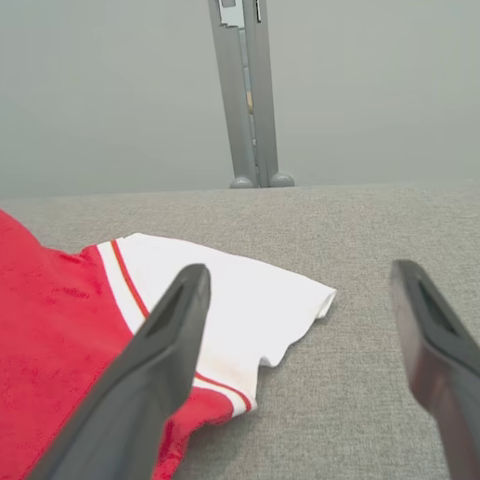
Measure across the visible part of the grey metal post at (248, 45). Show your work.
Actual size ≈ 7.6 cm
Opposite edges: (215, 50), (268, 43)
Size in pixels = sqrt((268 - 215)^2 + (50 - 43)^2) = 53 px
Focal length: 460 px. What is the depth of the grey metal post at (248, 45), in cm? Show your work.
Depth = focal length * actual size / size in pixels = 460 * 7.6 / 53 = 66.0 cm
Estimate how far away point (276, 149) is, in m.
0.732
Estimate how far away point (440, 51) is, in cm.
64.1
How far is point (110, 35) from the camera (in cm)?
64.1
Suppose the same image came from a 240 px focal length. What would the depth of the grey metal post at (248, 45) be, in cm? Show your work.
Depth = focal length * actual size / size in pixels = 240 * 7.6 / 53 = 34.4 cm
